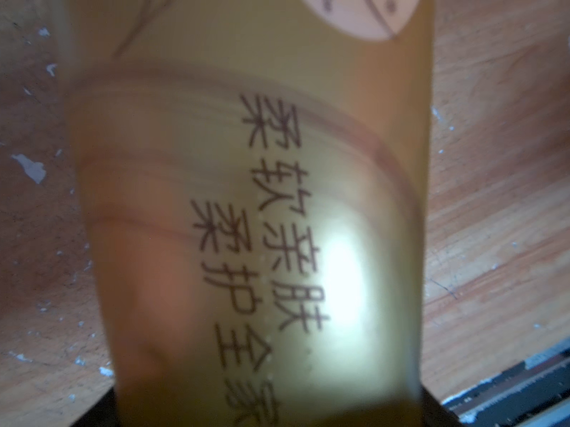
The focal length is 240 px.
The image puts pixel (490, 326) at a depth of 0.178 m.
The z-distance from the camera to pixel (27, 174) is 0.114 m.
From the lens, pixel (48, 193) is about 0.117 m away.
